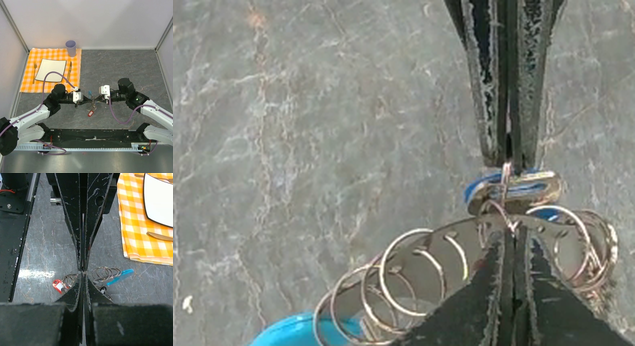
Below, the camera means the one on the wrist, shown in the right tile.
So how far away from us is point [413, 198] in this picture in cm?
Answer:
37.8
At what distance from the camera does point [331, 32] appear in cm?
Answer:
47.9
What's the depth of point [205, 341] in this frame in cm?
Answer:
37.5
